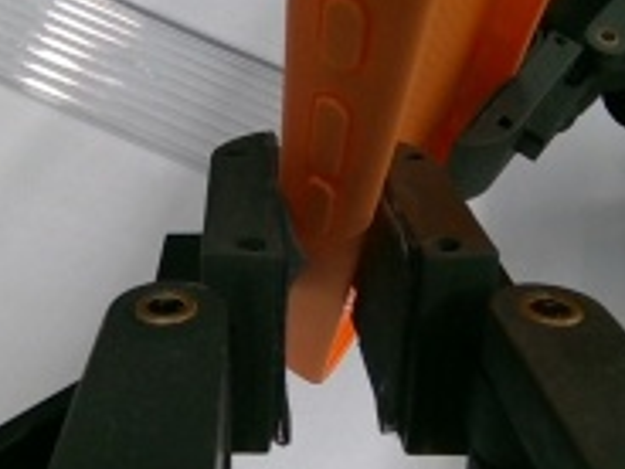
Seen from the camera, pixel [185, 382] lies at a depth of 0.06 meters.
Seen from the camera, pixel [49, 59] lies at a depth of 0.35 meters.
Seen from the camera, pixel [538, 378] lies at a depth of 0.06 meters.
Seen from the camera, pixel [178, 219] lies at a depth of 0.32 meters.
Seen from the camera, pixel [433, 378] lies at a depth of 0.08 meters.
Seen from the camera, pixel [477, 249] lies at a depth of 0.08 meters.
